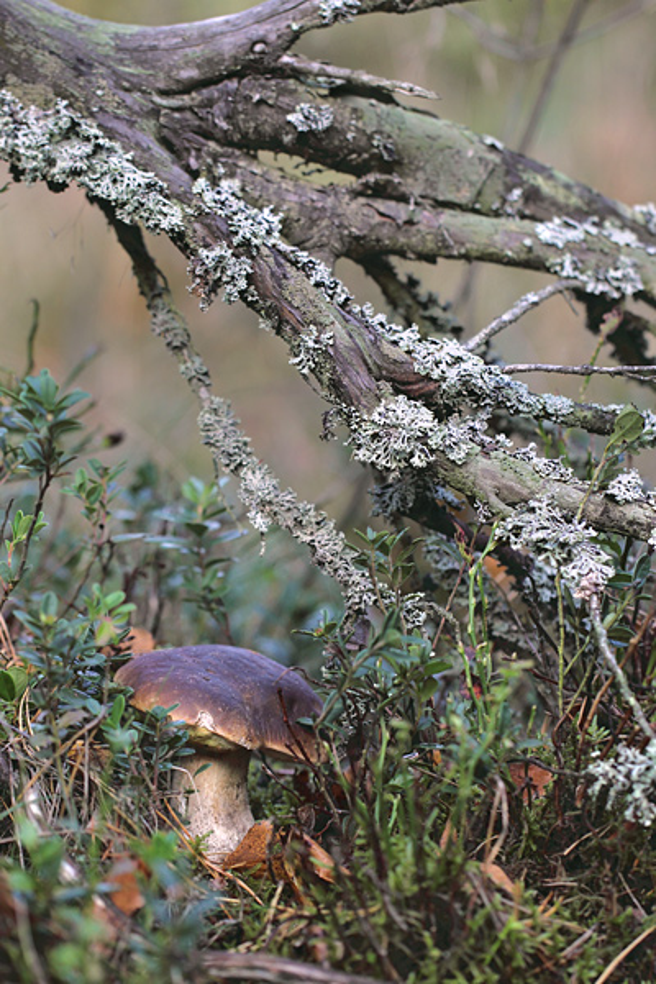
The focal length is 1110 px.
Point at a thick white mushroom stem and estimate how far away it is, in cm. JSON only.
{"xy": [215, 799], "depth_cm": 58.8}
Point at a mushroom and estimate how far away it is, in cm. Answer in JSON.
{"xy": [223, 725], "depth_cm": 55.4}
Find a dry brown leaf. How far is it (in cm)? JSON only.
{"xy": [253, 850], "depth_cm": 54.5}
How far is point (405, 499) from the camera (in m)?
0.636
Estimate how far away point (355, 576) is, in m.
0.591
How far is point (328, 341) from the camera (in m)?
0.580
